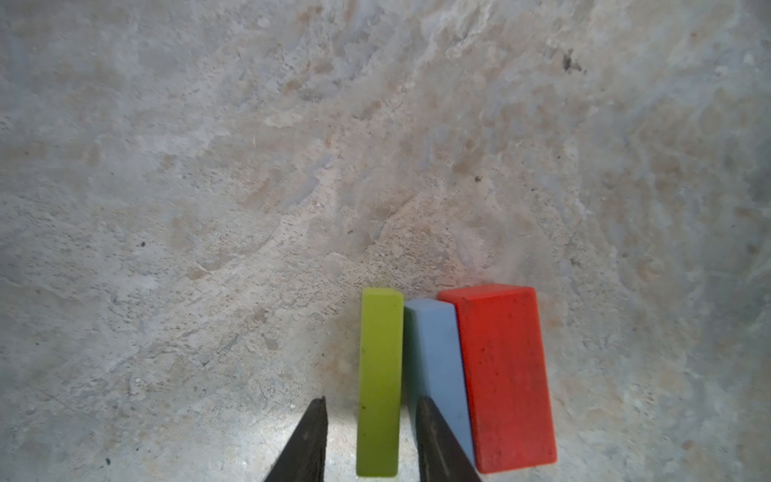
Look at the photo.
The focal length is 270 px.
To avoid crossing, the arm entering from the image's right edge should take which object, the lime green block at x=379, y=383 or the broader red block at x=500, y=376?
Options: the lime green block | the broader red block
the broader red block

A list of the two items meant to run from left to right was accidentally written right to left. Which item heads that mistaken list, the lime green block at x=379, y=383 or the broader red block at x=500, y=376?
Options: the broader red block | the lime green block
the broader red block

